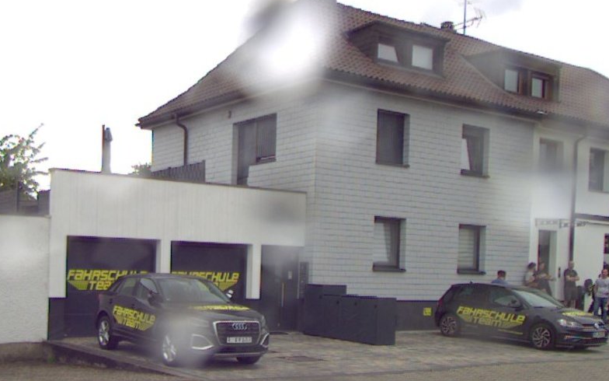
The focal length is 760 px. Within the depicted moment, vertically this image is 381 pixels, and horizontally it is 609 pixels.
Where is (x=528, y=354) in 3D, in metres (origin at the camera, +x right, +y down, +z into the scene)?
(4.40, 3.17, 16.10)

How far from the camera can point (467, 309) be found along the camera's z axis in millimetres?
20653

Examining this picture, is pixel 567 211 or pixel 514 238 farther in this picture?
pixel 567 211

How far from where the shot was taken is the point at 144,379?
10.2m

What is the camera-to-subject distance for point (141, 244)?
17.7m

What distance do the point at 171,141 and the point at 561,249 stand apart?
44.4 feet

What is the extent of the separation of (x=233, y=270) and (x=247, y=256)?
20.3 inches

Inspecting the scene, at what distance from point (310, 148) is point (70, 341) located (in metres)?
8.63

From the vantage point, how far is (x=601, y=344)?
64.3ft

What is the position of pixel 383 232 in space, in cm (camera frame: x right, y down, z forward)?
(219, 121, 2281)

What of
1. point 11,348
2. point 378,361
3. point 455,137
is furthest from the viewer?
point 455,137

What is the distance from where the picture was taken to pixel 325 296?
19383 millimetres

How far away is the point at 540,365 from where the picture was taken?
48.7ft

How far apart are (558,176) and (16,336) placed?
19.0 meters

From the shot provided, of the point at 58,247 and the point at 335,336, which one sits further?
the point at 335,336

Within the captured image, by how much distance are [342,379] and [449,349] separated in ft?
17.2

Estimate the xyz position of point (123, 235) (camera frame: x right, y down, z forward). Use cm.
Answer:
(-419, 98, 1741)

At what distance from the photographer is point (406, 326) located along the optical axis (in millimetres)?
21388

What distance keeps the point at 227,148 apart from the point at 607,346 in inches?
445

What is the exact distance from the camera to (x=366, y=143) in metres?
21.8

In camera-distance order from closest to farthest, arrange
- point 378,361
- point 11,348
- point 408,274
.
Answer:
point 378,361, point 11,348, point 408,274

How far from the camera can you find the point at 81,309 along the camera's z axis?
16.6 meters

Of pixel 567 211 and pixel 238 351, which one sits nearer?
pixel 238 351
